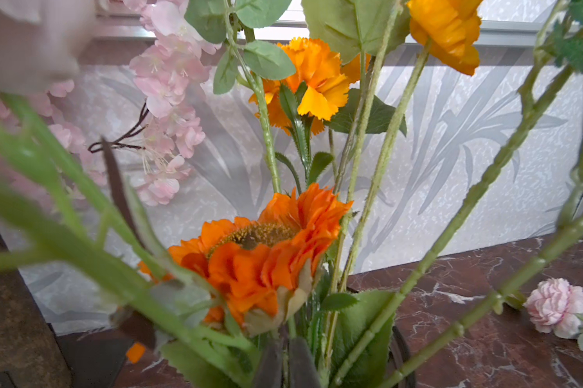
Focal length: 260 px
Prompt: In comparison with the orange sunflower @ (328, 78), is the pink flower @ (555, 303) positioned left or right in the photo?
Response: Right

Prompt: Which direction on screen, down or up, brings the orange sunflower to the pink flower?
Response: Down

Prompt: Look at the orange sunflower. Is the pink flower closer to the camera than that, or farther?
Response: Farther

